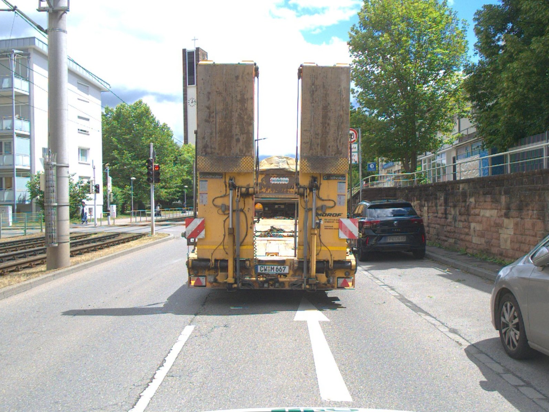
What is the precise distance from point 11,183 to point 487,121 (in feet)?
130

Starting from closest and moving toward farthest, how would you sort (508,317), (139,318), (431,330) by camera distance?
1. (508,317)
2. (431,330)
3. (139,318)

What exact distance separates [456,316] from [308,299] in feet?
7.70

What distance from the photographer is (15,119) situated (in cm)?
4315

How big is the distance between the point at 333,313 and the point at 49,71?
8.97 metres

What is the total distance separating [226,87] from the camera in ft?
26.5

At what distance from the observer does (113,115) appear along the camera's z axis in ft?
218

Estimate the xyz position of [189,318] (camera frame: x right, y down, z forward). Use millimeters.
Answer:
(-1171, 1489, 7719)

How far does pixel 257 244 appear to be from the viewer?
910 centimetres

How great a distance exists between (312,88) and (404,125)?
1737cm

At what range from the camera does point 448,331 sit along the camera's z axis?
664 centimetres

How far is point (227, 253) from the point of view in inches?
324

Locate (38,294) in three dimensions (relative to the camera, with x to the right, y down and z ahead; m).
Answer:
(-3.90, 1.40, 9.25)

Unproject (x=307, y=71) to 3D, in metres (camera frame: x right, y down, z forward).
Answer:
(0.49, -1.89, 8.15)

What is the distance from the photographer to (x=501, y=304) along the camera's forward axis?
19.2 feet

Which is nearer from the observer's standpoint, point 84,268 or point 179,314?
point 179,314

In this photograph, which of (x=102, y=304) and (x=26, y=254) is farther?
(x=26, y=254)

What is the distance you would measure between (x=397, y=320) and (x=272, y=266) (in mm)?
2120

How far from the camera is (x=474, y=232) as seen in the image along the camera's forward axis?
13.6 meters

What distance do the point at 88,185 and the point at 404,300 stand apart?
40.3 meters

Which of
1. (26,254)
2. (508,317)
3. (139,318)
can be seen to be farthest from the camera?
(26,254)

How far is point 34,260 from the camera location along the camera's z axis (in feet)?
55.9

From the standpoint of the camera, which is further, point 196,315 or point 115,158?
point 115,158
